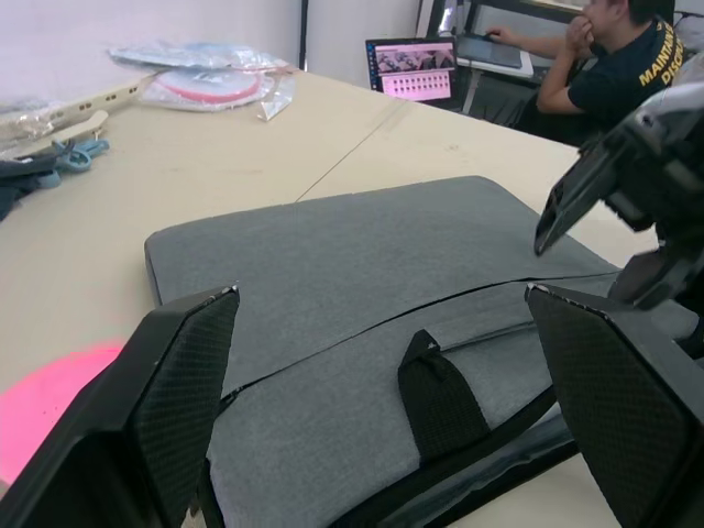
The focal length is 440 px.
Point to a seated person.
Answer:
(616, 65)

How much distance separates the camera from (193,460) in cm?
7.3

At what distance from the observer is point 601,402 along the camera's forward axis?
7.4cm

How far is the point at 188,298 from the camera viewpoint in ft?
0.28

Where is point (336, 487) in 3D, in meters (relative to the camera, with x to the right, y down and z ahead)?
(-0.006, 0.099, 0.189)

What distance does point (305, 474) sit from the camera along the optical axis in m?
0.19

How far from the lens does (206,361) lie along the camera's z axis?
80mm

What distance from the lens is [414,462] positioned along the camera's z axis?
200 mm

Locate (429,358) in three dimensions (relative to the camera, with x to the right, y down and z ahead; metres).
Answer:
(0.043, 0.052, 0.236)

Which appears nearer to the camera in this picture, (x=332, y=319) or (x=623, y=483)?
(x=623, y=483)

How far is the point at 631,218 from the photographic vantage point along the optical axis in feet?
0.73

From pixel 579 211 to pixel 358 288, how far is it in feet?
0.45

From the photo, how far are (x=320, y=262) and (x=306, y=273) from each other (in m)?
0.02

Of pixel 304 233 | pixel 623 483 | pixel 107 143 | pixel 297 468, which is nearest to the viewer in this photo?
pixel 623 483

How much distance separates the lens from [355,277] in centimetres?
29.2

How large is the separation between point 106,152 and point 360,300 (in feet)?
1.43

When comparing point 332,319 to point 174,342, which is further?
point 332,319

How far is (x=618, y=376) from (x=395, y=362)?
0.570 feet
